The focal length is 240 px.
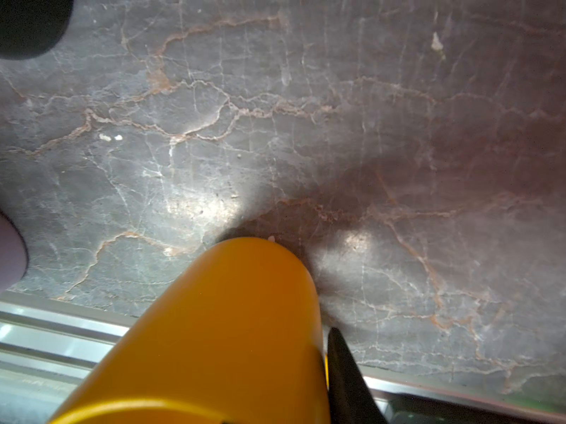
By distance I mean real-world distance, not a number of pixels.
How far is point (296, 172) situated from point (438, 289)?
0.110m

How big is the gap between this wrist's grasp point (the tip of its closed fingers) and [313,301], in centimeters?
2.7

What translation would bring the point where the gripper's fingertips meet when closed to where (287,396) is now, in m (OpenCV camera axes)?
(-0.005, -0.002, -0.030)

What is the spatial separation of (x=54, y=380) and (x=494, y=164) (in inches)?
13.29

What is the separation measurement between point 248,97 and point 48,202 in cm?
14.2

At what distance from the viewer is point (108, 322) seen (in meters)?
0.184

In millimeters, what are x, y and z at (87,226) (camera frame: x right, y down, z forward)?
(-123, 8, 162)

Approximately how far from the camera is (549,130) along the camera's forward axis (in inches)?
4.18

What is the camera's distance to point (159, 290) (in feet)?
0.558

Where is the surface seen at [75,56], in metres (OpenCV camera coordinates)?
(-0.107, -0.076, 0.130)

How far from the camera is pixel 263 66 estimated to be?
0.387 ft

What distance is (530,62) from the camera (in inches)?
3.92

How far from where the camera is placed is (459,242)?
0.130 metres

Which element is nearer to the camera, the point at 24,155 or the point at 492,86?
the point at 492,86

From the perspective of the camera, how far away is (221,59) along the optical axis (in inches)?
4.72

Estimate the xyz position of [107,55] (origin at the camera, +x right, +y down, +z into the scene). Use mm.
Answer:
(-90, -75, 128)

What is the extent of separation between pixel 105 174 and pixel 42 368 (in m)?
0.170

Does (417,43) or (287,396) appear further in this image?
(417,43)

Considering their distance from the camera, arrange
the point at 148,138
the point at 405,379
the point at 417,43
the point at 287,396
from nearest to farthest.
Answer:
the point at 287,396, the point at 417,43, the point at 148,138, the point at 405,379

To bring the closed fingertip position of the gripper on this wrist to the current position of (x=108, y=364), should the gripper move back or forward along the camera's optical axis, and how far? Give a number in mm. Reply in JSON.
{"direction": "back", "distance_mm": 25}

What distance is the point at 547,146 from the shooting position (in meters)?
0.108

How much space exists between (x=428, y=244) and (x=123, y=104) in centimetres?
18.5

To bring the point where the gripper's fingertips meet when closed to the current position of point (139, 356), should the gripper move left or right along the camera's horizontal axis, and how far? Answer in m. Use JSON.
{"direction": "left", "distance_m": 0.045}

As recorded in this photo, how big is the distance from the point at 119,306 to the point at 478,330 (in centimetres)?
24.2

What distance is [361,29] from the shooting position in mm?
106

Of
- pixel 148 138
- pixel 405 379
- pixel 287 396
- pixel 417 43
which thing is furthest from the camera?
pixel 405 379

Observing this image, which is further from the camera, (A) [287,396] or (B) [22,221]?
(B) [22,221]
